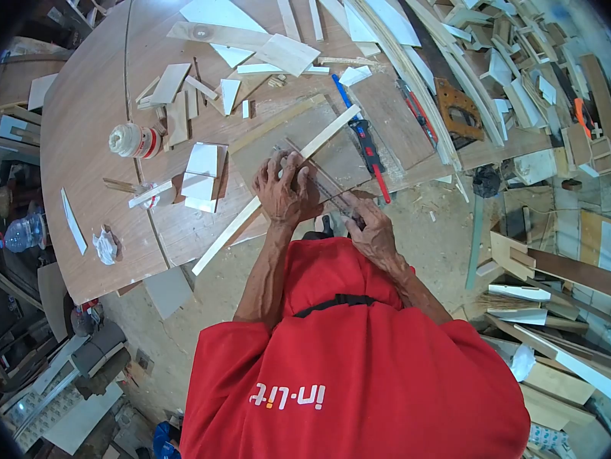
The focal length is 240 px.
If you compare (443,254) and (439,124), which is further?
(443,254)

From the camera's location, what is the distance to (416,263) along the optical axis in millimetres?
1310

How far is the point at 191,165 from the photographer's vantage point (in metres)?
0.477

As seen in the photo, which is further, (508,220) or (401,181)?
(508,220)

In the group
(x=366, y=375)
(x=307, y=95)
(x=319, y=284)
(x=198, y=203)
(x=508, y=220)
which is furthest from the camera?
(x=508, y=220)

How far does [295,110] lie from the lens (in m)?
0.454

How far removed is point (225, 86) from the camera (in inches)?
17.65

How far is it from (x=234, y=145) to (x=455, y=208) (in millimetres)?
1315

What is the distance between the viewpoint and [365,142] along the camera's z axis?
0.459 meters

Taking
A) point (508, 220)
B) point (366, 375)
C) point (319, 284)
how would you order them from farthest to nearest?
point (508, 220), point (319, 284), point (366, 375)

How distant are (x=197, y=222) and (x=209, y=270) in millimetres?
953

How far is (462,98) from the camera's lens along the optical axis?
1.266ft

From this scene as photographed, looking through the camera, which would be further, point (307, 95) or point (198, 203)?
point (198, 203)

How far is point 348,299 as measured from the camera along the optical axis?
0.360 m

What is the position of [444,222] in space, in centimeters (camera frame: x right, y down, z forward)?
(83.6, -5.0, 124.5)

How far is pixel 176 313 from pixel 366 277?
5.162ft

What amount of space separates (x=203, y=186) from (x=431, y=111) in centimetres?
52.8

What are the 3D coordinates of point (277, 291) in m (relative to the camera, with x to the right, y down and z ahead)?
(-0.050, 0.108, 0.403)

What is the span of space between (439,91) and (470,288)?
144.0 cm

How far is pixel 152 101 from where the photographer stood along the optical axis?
0.459 m

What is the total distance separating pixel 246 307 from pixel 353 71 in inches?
20.66

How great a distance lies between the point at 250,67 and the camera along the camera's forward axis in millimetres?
423

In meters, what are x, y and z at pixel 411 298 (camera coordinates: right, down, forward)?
(0.191, 0.123, 0.380)
